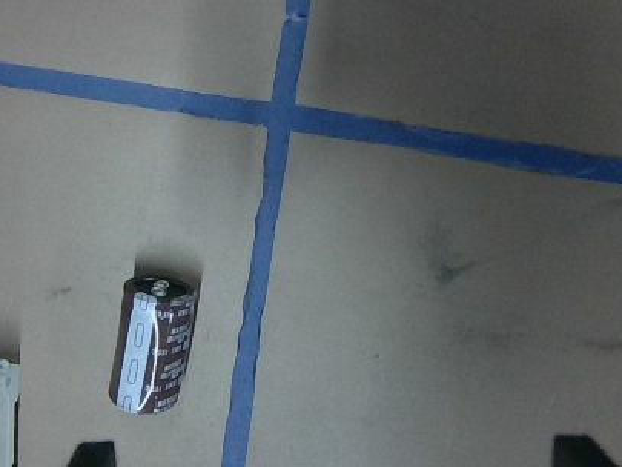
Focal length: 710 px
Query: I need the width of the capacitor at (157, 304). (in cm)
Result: around 2.9 centimeters
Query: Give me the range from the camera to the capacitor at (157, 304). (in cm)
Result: around 28.1 centimeters
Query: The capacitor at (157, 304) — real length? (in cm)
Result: around 5.5 centimeters
